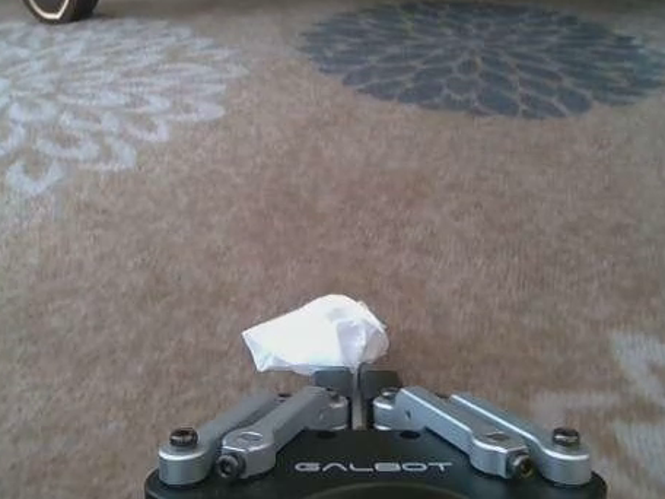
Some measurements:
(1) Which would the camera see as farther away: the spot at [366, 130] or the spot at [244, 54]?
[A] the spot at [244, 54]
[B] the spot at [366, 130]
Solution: A
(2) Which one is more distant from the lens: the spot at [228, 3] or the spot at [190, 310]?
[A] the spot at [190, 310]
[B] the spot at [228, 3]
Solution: B
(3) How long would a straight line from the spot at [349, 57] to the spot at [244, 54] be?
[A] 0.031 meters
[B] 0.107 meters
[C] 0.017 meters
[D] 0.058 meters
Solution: B
